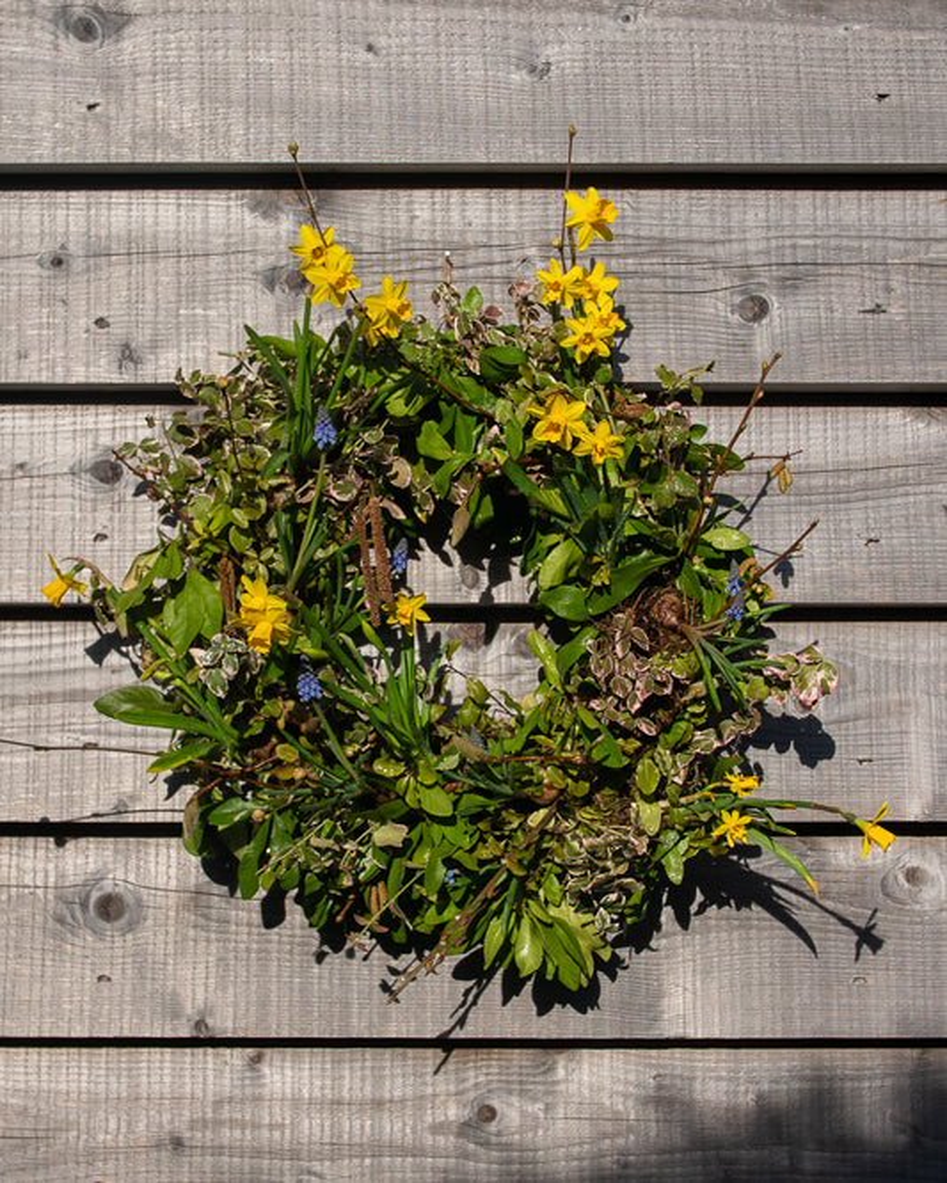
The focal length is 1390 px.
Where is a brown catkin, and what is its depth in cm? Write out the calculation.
Pixel: (368, 571)
Edges: (359, 507), (375, 627)
Apparent size = sqrt((375 - 359)**2 + (627 - 507)**2) = 121 px
Actual size ~ 7.4 cm
Depth = focal length * actual size / apparent size = 1390 * 7.4 / 121 = 85.0 cm
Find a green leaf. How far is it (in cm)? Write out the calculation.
Pixel: (148, 711)
Edges: (96, 698), (217, 732)
Apparent size = sqrt((217 - 96)**2 + (732 - 698)**2) = 126 px
Actual size ~ 7.7 cm
Depth = focal length * actual size / apparent size = 1390 * 7.7 / 126 = 84.9 cm
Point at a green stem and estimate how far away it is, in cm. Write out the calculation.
Pixel: (308, 530)
Edges: (292, 590), (324, 453)
Apparent size = sqrt((324 - 292)**2 + (590 - 453)**2) = 141 px
Actual size ~ 8.5 cm
Depth = focal length * actual size / apparent size = 1390 * 8.5 / 141 = 83.8 cm
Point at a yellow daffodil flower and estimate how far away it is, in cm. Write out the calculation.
Pixel: (262, 615)
Edges: (246, 576), (269, 651)
Apparent size = sqrt((269 - 246)**2 + (651 - 576)**2) = 78 px
Actual size ~ 4.4 cm
Depth = focal length * actual size / apparent size = 1390 * 4.4 / 78 = 78.4 cm
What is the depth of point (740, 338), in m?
0.932
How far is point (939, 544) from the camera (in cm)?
93.7
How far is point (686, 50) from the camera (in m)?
0.937
